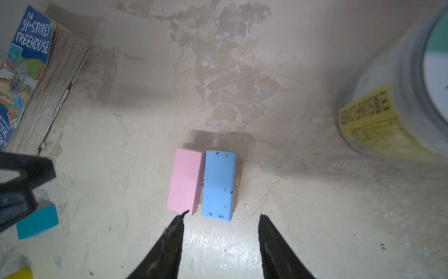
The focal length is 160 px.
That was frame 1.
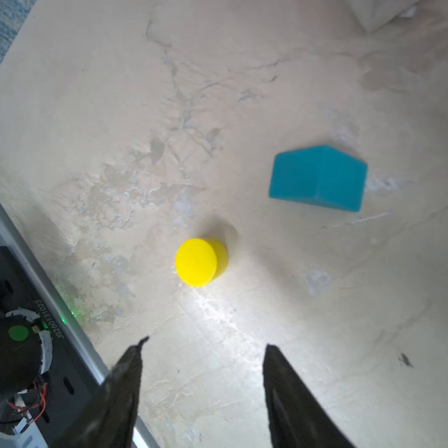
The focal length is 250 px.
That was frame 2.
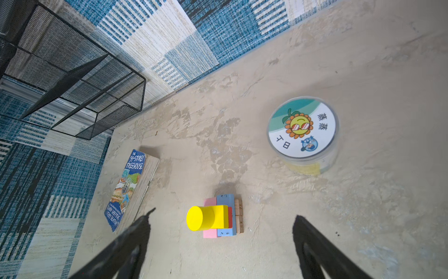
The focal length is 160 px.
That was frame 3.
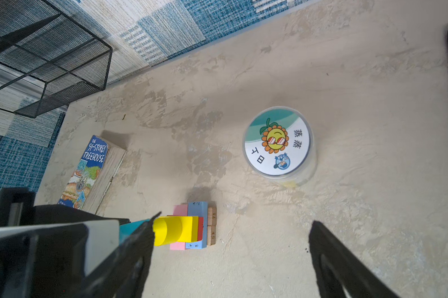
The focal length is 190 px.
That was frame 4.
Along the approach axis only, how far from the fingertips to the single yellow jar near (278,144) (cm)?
approx. 12 cm

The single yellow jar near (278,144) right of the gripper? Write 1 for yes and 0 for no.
1

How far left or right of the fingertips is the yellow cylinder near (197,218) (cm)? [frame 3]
3 cm left

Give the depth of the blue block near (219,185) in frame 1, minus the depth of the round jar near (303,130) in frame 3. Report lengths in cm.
-4 cm

